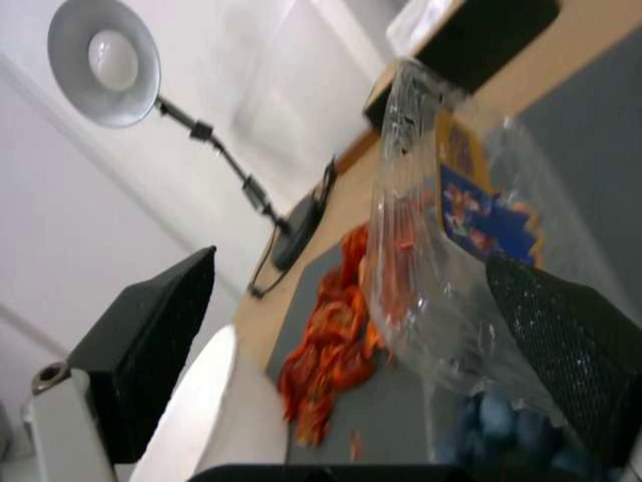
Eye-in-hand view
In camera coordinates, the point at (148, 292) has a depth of 90 mm.
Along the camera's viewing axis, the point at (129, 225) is 1085 mm out.
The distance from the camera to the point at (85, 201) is 1031 mm.
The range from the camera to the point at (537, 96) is 296 mm.
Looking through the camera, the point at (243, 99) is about 720 mm away.
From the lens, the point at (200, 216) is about 1038 mm away.
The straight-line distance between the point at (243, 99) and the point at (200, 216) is 421 mm.
